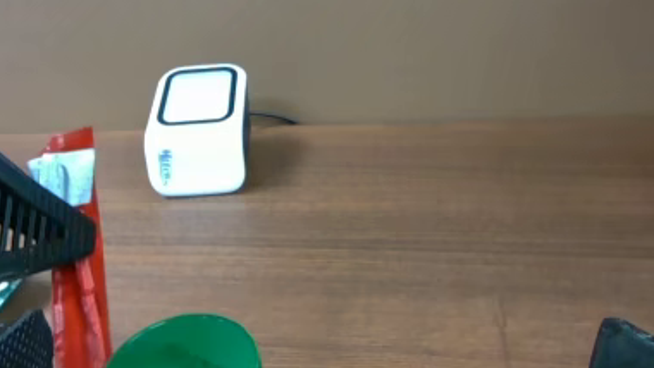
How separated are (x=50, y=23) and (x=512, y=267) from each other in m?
0.541

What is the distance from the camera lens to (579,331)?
0.345m

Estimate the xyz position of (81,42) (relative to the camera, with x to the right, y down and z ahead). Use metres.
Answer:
(-0.277, -0.160, 0.614)

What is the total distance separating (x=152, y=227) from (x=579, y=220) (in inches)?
13.68

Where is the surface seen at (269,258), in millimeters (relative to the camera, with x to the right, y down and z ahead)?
(-44, 56, 428)

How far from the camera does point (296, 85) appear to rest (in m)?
0.620

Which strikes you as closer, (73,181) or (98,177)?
(73,181)

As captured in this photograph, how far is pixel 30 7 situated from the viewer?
1.962 ft

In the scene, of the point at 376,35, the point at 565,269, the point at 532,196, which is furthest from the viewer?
the point at 376,35

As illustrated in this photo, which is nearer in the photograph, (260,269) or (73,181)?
(73,181)

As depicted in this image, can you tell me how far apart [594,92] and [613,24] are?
7.3 centimetres

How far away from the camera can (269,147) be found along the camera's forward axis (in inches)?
23.51

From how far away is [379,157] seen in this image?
56.0 cm

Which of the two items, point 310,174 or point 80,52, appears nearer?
point 310,174

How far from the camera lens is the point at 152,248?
1.474 ft

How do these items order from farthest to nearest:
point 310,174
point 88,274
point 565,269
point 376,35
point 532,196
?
point 376,35 > point 310,174 > point 532,196 > point 565,269 > point 88,274

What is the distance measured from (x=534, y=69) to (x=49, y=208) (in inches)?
20.21

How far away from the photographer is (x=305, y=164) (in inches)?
21.87

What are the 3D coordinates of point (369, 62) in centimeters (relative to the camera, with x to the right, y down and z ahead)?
(4.6, -13.2, 60.0)

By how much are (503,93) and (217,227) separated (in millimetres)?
342

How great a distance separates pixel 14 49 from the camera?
2.054 ft

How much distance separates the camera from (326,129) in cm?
62.7

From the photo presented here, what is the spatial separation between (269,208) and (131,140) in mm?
239
